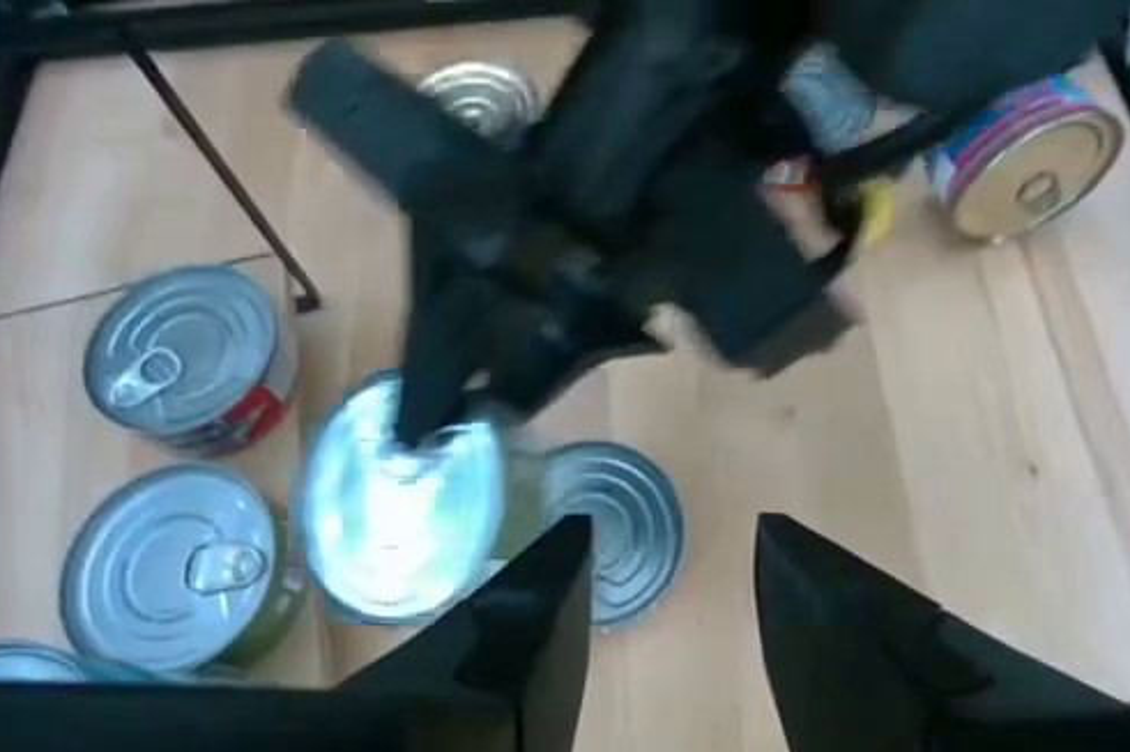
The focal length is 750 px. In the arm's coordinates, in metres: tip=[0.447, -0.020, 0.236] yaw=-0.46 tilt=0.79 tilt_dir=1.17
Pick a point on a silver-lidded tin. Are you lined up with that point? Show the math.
Silver-lidded tin: pixel (413, 513)
Going straight down, the gripper lands at: (668, 699)
Error right in the image ≈ -0.079 m
Error up in the image ≈ 0.045 m
Image right, in the arm's axes = (cos(yaw), sin(yaw)) = (cos(-0.46), sin(-0.46)) = (0.896, -0.444)
Image up, in the arm's axes = (-sin(yaw), cos(yaw)) = (0.444, 0.896)
Move = error right × image right + error up × image up = -0.079 × (0.896, -0.444) + 0.045 × (0.444, 0.896) = (-0.051, 0.075) m
Target = tip + move = (0.447, -0.020) + (-0.051, 0.075) = (0.396, 0.055) m
Length of the move = √((-0.051)² + 0.075²) = 0.091 m
Lined up (within 0.02 m)? 0.091 ≥ 0.02, so no
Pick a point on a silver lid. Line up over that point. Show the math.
Silver lid: pixel (173, 553)
Going straight down, the gripper lands at: (668, 699)
Error right in the image ≈ -0.191 m
Error up in the image ≈ 0.048 m
Image right, in the arm's axes = (cos(yaw), sin(yaw)) = (cos(-0.46), sin(-0.46)) = (0.896, -0.444)
Image up, in the arm's axes = (-sin(yaw), cos(yaw)) = (0.444, 0.896)
Move = error right × image right + error up × image up = -0.191 × (0.896, -0.444) + 0.048 × (0.444, 0.896) = (-0.150, 0.128) m
Target = tip + move = (0.447, -0.020) + (-0.150, 0.128) = (0.297, 0.108) m
Length of the move = √((-0.150)² + 0.128²) = 0.197 m
Lined up to begin with (within 0.02 m)? 0.197 ≥ 0.02, so no
